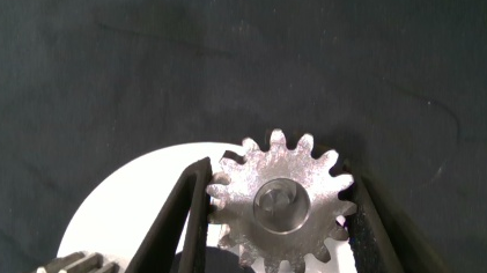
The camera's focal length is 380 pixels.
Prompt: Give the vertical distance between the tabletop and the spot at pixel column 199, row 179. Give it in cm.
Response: 5.7

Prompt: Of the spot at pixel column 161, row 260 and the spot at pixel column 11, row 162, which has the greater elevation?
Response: spot at pixel column 161, row 260

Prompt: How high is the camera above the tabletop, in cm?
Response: 16.3

